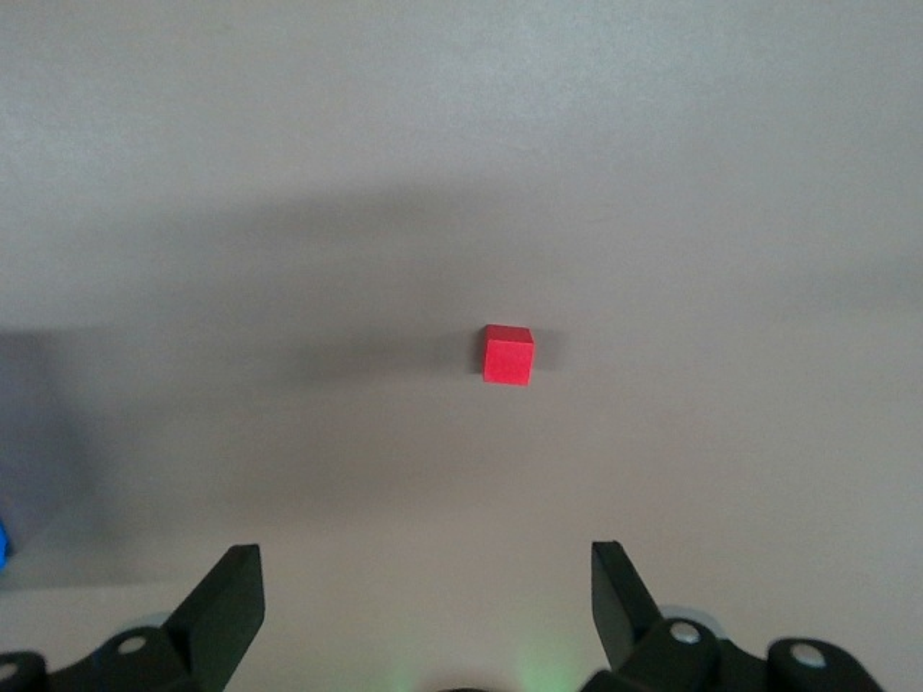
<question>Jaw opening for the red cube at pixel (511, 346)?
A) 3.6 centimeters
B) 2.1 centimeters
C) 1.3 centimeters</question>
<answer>A) 3.6 centimeters</answer>
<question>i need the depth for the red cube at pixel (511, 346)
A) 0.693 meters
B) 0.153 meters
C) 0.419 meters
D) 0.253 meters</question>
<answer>C) 0.419 meters</answer>
